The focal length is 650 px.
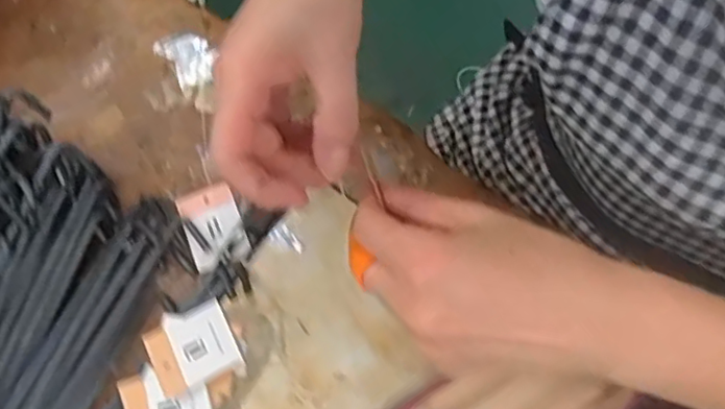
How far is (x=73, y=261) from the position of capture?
41.1cm

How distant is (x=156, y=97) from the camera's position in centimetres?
46.4

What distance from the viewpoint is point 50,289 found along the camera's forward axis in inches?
15.92

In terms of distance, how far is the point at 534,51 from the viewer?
0.304 meters

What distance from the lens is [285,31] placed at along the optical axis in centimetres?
28.8

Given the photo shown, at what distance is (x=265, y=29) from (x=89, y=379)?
9.96 inches

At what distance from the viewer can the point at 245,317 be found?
410 mm

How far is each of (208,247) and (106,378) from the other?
4.01 inches

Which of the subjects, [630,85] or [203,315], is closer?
[630,85]

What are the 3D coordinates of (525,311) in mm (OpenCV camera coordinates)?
(68, 45, 271)

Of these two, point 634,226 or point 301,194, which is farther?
point 634,226

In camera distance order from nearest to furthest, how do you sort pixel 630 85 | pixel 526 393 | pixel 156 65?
pixel 630 85 < pixel 526 393 < pixel 156 65

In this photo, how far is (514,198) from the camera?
48.1cm

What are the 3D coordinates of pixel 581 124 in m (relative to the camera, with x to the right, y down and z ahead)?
(0.107, -0.039, 0.316)

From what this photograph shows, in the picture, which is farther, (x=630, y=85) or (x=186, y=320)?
(x=186, y=320)

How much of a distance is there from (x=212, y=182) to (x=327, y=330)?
12.9cm

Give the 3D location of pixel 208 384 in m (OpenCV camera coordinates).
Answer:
(-0.094, 0.109, 0.394)

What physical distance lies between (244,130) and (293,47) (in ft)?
0.142

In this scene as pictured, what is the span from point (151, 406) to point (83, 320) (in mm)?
69

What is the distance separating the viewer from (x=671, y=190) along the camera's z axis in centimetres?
29.7

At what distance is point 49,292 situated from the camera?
0.404 metres

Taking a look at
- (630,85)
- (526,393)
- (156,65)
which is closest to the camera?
(630,85)

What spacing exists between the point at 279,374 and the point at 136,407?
0.295 feet
